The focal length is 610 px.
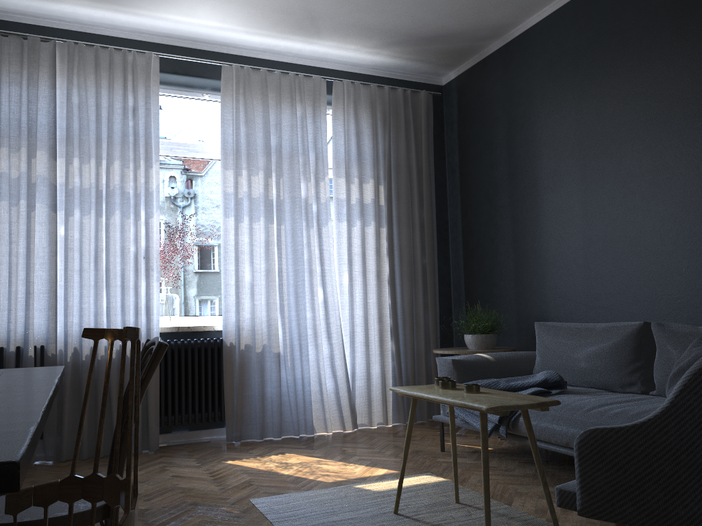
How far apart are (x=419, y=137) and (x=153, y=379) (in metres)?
2.90

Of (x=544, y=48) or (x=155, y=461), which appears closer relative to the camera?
(x=155, y=461)

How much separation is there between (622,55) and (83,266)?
365 cm

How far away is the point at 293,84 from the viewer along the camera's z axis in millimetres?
4698

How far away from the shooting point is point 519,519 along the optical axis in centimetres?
251

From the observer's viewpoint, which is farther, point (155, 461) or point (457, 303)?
point (457, 303)

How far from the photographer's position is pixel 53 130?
4009mm

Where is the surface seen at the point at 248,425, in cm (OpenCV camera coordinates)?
(-74, 111, 439)

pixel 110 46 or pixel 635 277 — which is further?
pixel 110 46

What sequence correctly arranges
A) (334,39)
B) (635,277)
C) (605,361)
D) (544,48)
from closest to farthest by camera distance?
(605,361)
(635,277)
(544,48)
(334,39)

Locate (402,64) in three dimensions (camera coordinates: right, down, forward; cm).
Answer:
(43, -177, 516)

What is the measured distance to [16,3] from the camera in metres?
4.01

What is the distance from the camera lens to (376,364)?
4.84 metres

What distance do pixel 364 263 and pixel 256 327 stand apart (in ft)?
3.33

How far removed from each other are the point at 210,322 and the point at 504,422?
2.47 meters

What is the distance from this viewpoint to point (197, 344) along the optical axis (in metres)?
4.31

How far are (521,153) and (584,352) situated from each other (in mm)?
1740

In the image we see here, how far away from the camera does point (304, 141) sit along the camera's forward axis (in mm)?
4698

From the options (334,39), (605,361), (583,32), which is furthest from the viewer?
(334,39)

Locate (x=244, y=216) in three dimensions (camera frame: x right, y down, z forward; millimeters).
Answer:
(-790, -415, 4506)

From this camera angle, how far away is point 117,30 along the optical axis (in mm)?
4392

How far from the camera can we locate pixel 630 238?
363cm

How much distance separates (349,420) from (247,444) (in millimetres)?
809
